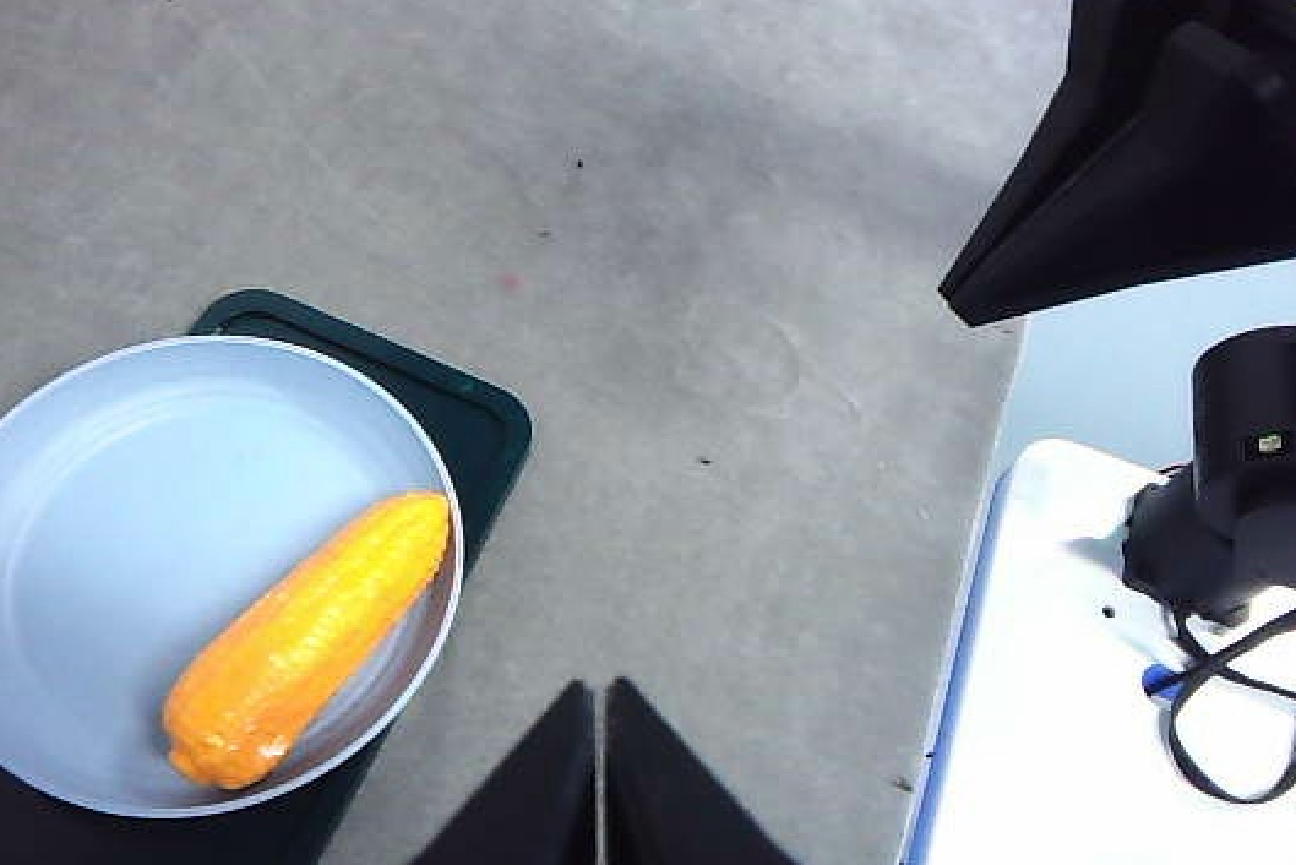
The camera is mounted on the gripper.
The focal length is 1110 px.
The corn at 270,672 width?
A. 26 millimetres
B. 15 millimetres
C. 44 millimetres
C
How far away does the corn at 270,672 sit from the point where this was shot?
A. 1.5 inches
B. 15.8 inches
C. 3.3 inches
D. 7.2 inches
B
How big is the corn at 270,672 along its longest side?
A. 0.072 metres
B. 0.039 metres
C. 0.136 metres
C
